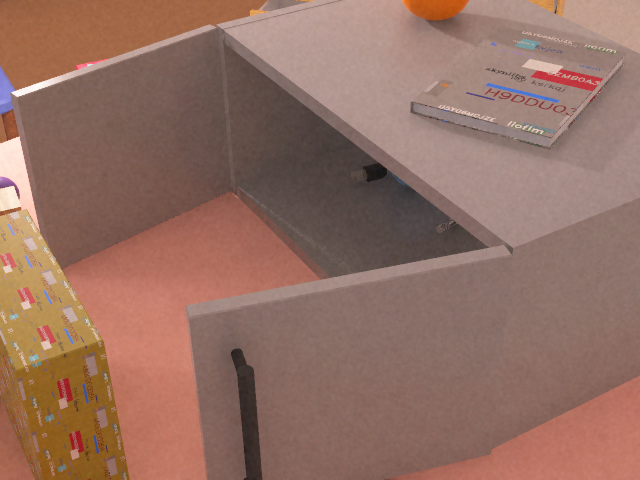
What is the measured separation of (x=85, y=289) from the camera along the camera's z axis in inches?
39.52

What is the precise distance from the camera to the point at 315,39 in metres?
1.00

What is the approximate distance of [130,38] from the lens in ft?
11.46

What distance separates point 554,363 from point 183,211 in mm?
474

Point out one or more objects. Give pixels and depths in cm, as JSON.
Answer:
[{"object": "book", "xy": [520, 86], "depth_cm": 88.3}]

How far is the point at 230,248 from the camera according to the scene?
1057 mm

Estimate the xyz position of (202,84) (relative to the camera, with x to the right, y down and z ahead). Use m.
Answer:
(-0.123, -0.163, 1.050)

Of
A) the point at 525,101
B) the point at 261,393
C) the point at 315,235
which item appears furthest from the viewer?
the point at 315,235

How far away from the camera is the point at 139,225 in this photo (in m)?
1.07

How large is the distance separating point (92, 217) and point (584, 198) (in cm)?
51.0

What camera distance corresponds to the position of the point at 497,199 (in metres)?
0.75

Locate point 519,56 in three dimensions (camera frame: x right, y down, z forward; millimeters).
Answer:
(185, -171, 934)

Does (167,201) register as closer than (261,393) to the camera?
No

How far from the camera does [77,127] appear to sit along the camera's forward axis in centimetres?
96.8

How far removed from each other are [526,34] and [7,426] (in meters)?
0.60

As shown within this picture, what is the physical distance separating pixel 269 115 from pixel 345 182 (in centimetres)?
11.4

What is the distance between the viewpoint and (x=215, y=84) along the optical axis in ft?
3.48

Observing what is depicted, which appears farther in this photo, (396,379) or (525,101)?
(525,101)
